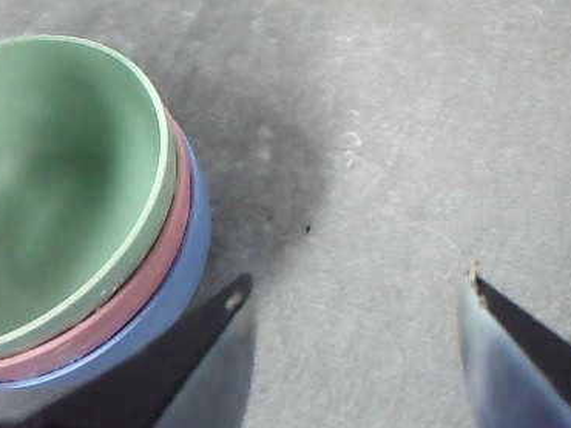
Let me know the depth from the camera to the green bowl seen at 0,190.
368 mm

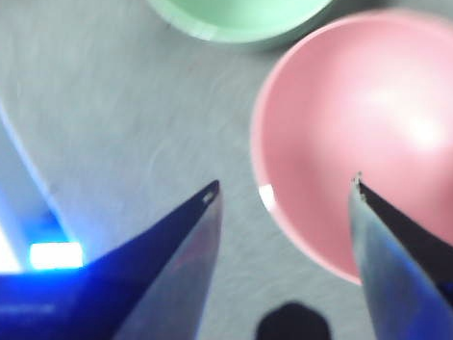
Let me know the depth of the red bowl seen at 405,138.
300 mm

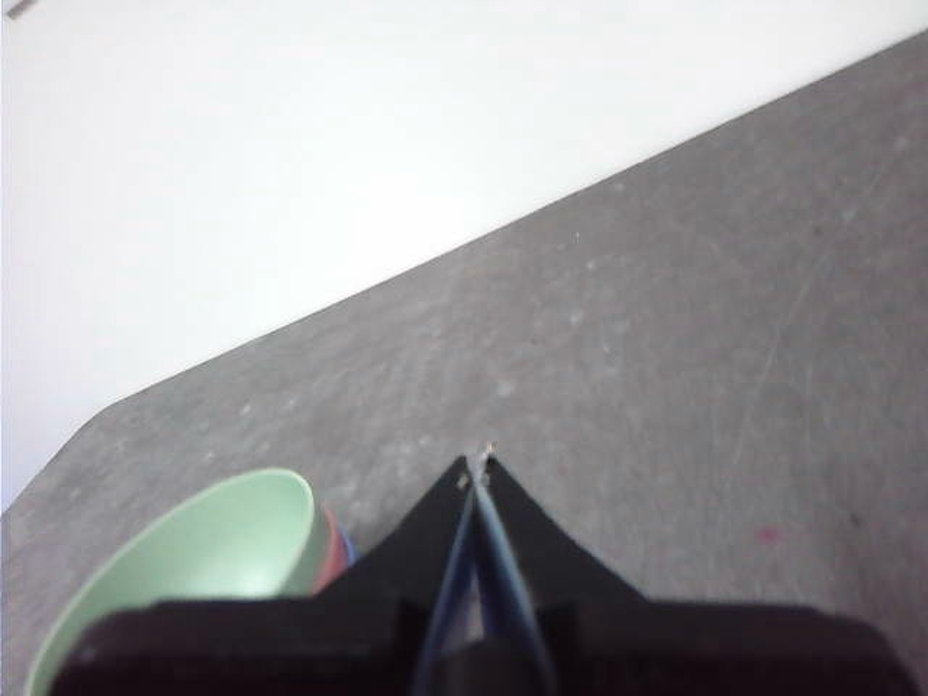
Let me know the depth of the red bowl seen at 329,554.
314 mm

